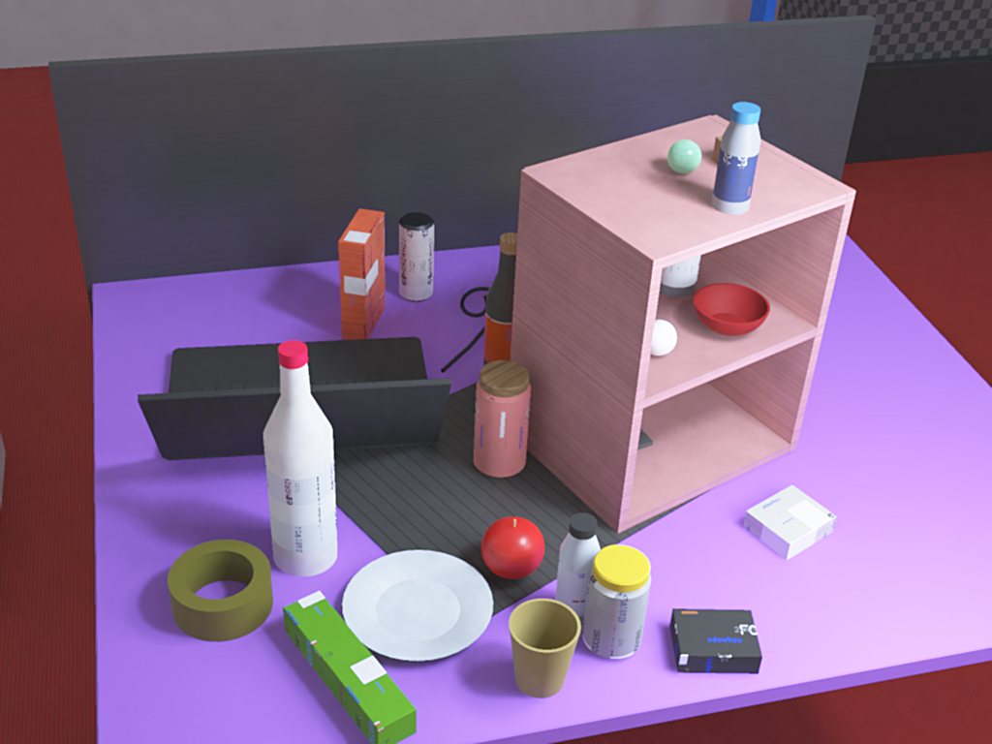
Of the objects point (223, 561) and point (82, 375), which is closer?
point (223, 561)

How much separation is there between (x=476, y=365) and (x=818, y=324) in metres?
0.508

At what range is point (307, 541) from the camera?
1.471 metres

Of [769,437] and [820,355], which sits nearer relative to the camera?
[769,437]

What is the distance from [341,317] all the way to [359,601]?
549mm

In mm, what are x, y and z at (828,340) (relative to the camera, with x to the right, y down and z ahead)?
(509, -48, 1955)

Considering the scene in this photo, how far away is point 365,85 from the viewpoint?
6.303 feet

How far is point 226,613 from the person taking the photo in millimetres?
1394

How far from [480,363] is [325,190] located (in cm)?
39.3

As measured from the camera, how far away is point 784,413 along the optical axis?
5.605ft

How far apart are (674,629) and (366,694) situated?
0.355 metres

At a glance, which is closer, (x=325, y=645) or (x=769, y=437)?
(x=325, y=645)

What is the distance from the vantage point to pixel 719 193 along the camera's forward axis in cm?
143.6

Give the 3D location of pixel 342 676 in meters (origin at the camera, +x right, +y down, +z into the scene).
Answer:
(-0.160, 0.318, 1.335)

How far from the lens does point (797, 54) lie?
207.9 cm

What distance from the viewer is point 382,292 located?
1.942m

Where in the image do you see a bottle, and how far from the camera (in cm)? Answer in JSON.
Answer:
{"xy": [737, 161], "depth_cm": 140.4}

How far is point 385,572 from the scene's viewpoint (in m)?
1.496
